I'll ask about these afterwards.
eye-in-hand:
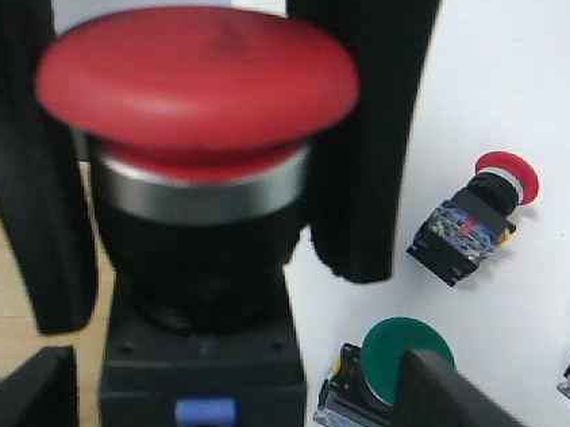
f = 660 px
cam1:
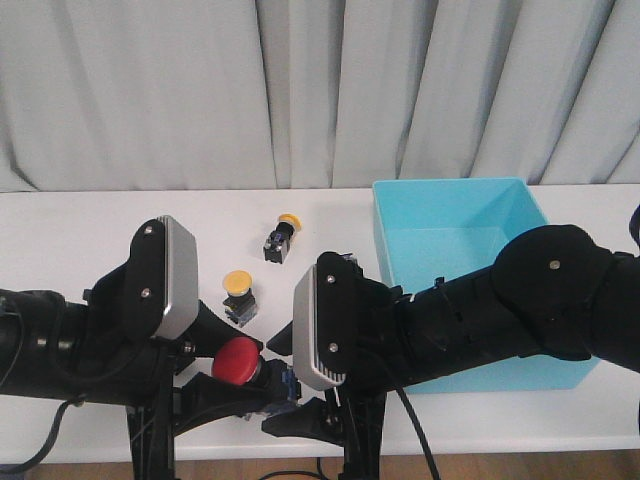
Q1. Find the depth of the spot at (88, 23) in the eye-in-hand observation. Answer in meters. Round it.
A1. 0.08 meters.

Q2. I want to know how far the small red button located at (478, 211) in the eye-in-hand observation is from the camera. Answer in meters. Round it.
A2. 0.38 meters.

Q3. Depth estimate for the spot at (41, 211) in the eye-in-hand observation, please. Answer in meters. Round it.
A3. 0.08 meters.

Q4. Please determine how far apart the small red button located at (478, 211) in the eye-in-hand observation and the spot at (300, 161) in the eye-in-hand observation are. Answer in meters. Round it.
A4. 0.31 meters.

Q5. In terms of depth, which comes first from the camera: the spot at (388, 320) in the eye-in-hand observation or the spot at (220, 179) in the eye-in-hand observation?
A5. The spot at (220, 179) in the eye-in-hand observation.

